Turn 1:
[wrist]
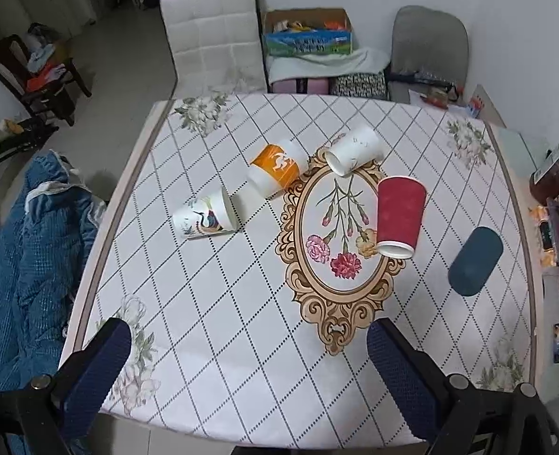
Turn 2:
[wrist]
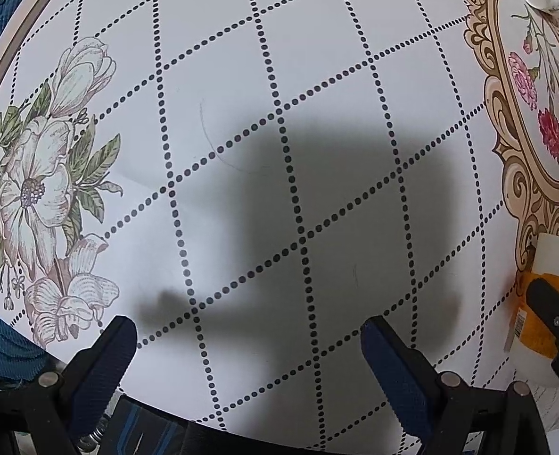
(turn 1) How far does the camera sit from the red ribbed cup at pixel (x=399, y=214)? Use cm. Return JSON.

{"estimate_cm": 40.8}

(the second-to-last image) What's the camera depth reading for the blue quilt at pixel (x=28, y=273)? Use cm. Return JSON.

{"estimate_cm": 67.0}

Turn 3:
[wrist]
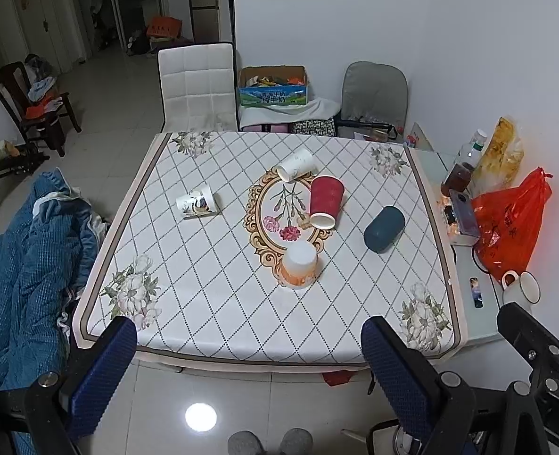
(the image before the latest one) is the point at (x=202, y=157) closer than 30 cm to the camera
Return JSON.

{"estimate": true}

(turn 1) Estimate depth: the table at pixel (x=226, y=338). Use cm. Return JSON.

{"estimate_cm": 39.4}

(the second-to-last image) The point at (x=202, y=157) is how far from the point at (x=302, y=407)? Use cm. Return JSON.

{"estimate_cm": 14.3}

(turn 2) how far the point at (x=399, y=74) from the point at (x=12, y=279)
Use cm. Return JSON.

{"estimate_cm": 26.5}

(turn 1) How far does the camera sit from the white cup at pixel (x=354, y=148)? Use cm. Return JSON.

{"estimate_cm": 47.5}

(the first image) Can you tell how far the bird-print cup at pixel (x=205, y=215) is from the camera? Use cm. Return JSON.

{"estimate_cm": 42.2}

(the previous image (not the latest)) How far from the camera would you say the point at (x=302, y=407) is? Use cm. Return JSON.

{"estimate_cm": 14.0}

